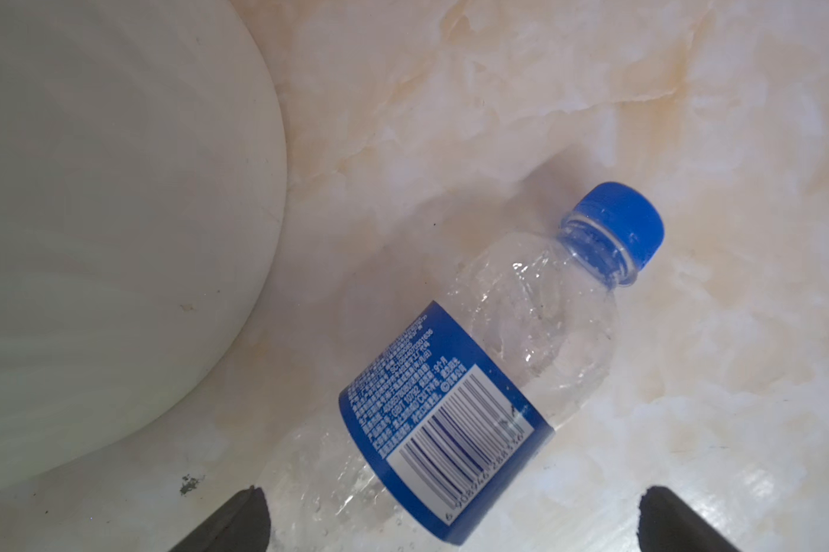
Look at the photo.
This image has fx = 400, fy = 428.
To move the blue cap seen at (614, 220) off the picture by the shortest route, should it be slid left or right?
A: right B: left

A

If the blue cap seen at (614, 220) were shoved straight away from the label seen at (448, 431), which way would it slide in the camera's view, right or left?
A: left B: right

B

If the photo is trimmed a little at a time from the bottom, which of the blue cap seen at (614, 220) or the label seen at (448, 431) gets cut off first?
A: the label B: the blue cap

A

